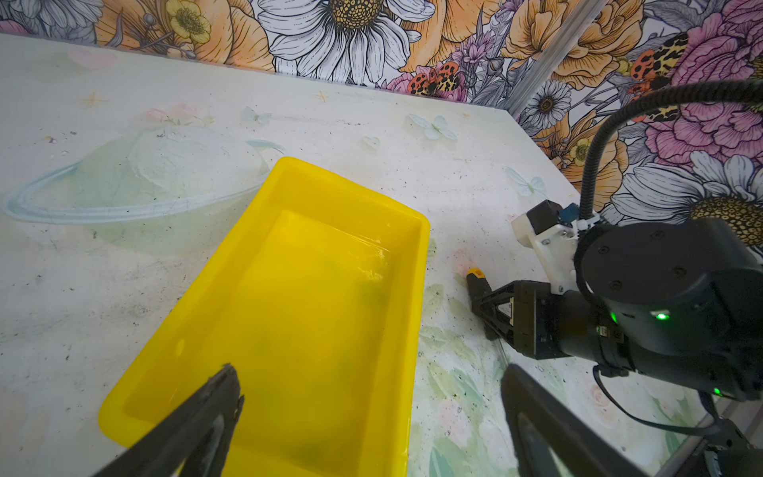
**Question:** whats the distance gripper tips -> the yellow bin located at <300, 305>
In cm, please. Roughly is fine. Answer in JSON.
**Answer:** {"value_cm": 20}

